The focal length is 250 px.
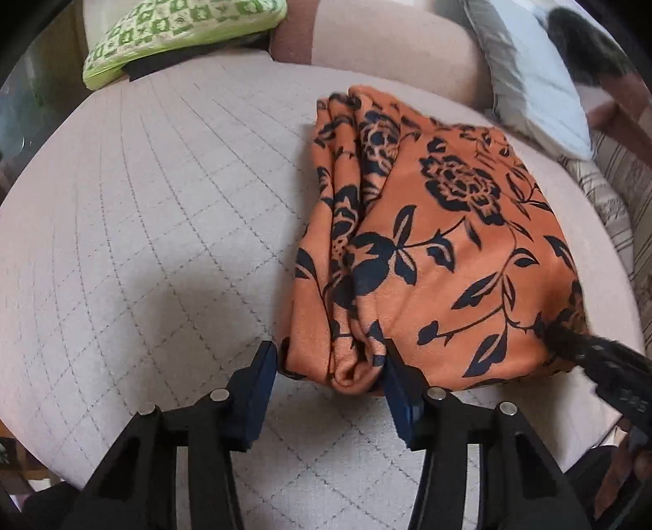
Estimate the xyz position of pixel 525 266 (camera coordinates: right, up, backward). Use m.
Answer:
(0.127, 0.001, -0.124)

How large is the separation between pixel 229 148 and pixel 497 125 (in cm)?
57.7

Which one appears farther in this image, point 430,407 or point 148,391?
point 148,391

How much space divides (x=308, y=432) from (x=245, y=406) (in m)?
0.057

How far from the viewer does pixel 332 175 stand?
16.2 centimetres

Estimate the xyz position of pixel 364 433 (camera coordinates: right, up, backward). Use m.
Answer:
(0.020, -0.087, -0.109)

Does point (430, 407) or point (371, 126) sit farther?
point (371, 126)

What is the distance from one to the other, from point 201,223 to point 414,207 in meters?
0.134

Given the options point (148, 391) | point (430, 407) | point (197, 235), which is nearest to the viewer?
point (430, 407)

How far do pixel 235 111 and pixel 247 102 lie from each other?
0.028 m

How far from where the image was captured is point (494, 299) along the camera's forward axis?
0.115m

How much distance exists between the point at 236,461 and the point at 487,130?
1.211ft

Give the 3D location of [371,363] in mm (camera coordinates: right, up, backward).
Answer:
(19, -41, -98)

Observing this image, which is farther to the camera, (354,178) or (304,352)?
(354,178)

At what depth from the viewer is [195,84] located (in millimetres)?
270

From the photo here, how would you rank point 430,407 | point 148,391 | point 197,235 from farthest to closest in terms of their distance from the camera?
point 197,235, point 148,391, point 430,407

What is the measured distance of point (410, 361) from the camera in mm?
106

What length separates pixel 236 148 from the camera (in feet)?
0.645

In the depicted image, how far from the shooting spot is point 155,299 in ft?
0.407

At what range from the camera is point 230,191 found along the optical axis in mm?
171

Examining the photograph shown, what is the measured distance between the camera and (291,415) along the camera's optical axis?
11.0 centimetres

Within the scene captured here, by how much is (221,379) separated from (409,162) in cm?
17.5

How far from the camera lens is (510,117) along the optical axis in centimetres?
36.8
